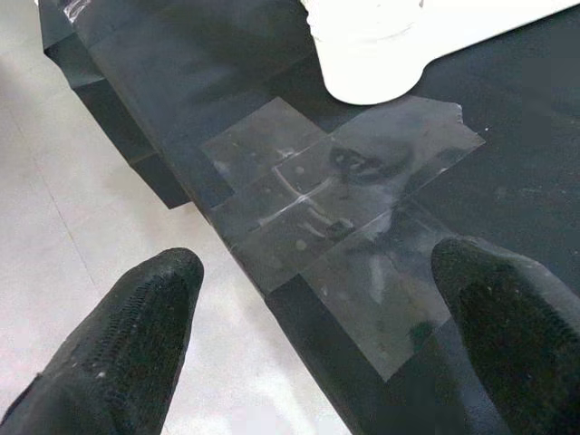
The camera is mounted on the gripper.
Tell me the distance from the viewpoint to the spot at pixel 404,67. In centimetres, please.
19
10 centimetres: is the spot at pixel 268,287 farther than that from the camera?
yes
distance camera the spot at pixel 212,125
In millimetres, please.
253
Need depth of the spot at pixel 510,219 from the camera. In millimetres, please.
156
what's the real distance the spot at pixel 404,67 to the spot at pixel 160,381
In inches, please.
7
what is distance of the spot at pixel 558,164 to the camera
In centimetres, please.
16
